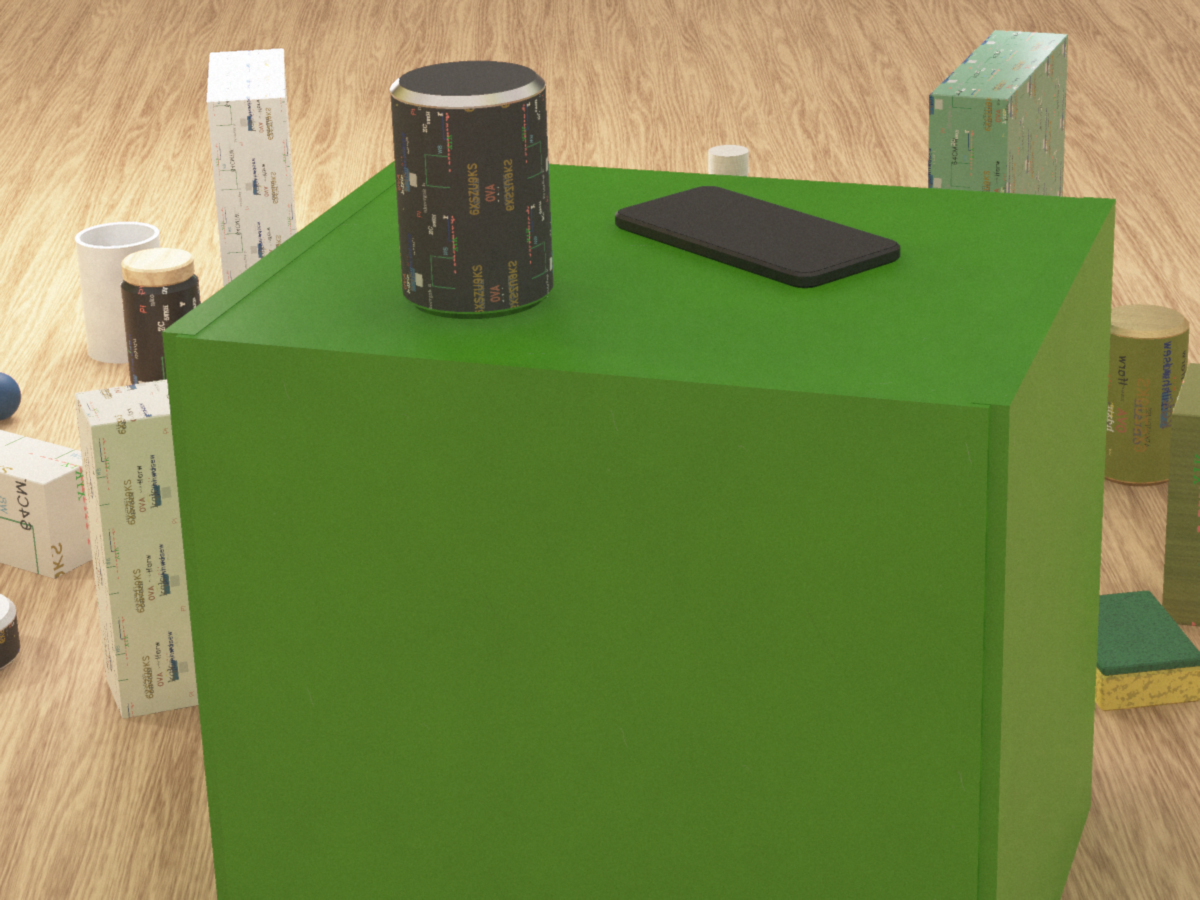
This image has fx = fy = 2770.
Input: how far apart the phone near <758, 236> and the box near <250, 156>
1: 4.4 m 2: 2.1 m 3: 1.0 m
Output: 3: 1.0 m
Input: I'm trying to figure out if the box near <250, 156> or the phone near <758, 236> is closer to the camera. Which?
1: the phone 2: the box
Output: 1: the phone
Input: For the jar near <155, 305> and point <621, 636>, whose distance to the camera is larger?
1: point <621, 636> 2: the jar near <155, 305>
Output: 2: the jar near <155, 305>
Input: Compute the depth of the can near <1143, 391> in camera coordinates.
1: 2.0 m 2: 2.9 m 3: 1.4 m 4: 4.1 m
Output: 1: 2.0 m
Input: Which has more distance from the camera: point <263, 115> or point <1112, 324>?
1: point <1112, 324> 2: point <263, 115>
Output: 2: point <263, 115>
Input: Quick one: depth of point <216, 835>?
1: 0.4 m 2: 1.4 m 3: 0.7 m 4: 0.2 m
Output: 2: 1.4 m
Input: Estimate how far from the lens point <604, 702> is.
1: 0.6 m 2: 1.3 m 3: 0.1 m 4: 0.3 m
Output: 2: 1.3 m
